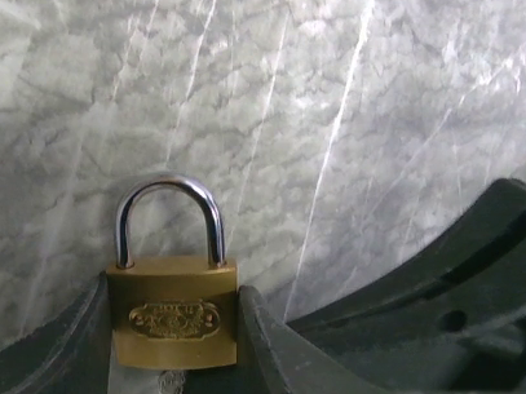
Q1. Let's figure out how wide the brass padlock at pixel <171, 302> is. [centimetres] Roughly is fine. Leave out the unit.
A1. 4

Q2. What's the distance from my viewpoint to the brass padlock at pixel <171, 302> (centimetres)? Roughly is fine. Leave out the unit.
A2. 14

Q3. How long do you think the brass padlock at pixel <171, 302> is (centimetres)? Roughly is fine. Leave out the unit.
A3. 6

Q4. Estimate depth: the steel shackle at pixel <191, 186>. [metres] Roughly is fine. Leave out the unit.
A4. 0.14

